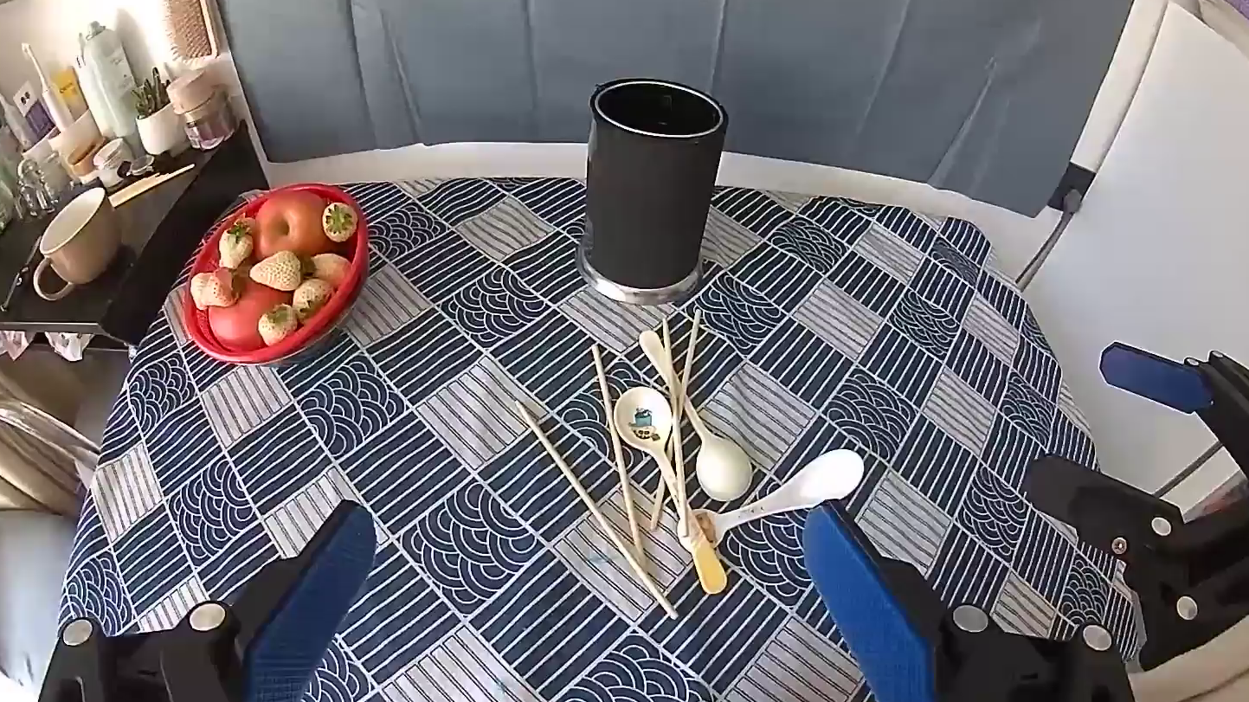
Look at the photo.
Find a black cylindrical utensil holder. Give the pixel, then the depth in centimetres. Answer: (651, 189), 37.6 cm
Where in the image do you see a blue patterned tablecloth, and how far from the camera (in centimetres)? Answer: (433, 486), 35.3 cm
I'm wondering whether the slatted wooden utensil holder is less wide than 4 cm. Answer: I don't see a slatted wooden utensil holder.
